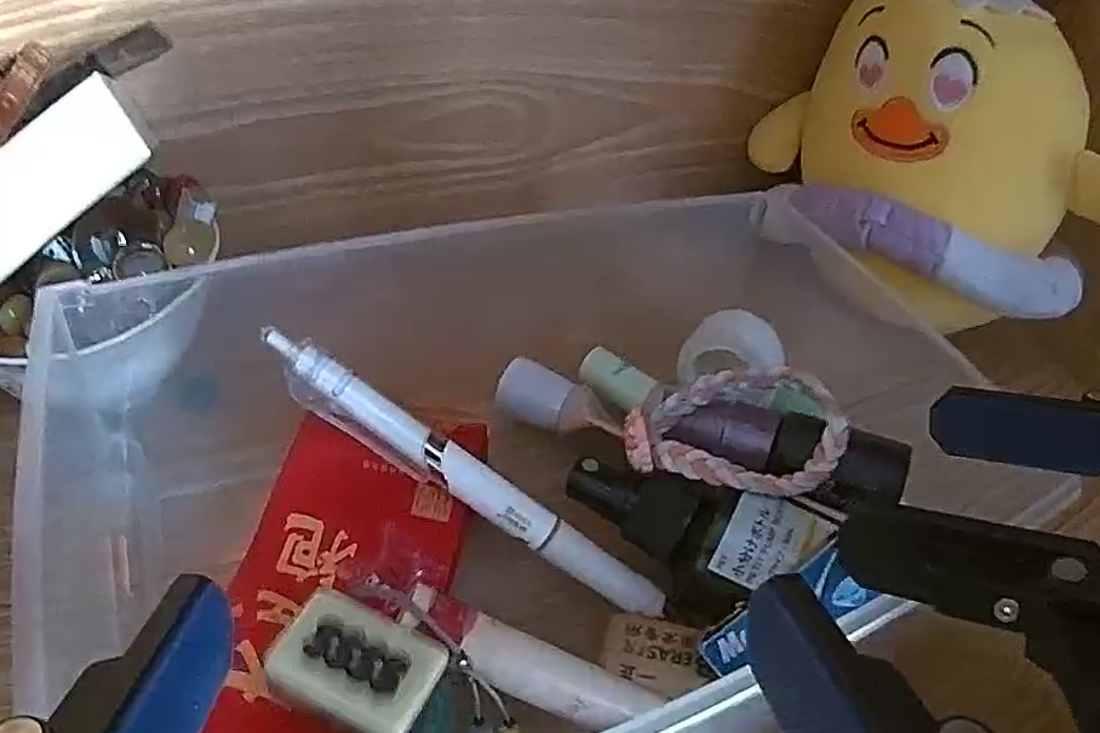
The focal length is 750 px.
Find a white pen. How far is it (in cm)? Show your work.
Location: (399, 430)
Edge pixels: (263, 338), (659, 613)
Apparent size = sqrt((659 - 263)^2 + (613 - 338)^2) = 482 px
Real size: about 13.1 cm
Distance = focal length * real size / apparent size = 750 * 13.1 / 482 = 20.4 cm
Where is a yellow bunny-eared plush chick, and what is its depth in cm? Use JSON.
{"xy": [950, 108], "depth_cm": 25.7}
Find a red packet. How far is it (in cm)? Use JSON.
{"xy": [338, 508], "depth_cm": 19.6}
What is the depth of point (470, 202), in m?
0.347
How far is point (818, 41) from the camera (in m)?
0.352
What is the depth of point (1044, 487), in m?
0.168
